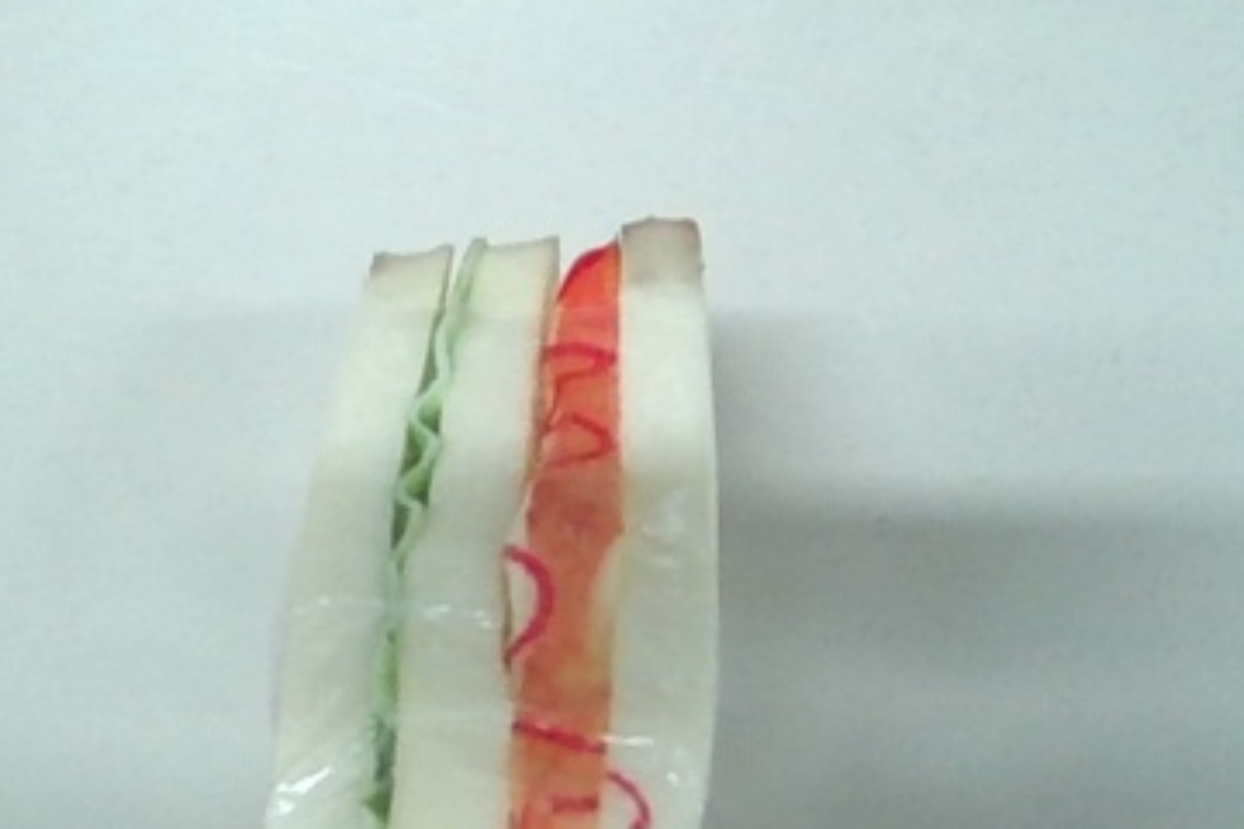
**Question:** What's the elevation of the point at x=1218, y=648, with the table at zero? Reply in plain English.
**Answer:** It's 0.0 centimeters up.

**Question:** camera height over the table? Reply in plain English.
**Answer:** It's 26.0 centimeters up.

